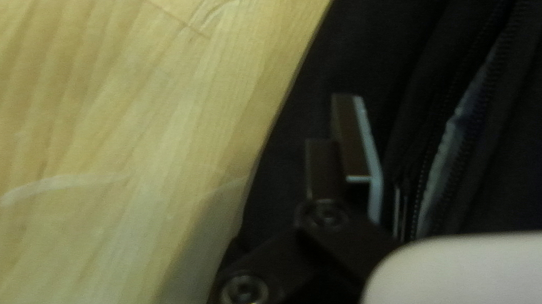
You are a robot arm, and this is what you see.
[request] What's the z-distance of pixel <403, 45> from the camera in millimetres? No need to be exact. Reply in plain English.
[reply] The image puts pixel <403, 45> at a depth of 234 mm.
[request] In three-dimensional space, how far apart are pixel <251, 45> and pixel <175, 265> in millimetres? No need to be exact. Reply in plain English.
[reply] The 3D distance between pixel <251, 45> and pixel <175, 265> comes to 86 mm.
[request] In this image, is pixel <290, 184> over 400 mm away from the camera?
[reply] no
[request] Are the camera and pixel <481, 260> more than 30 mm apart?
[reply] yes
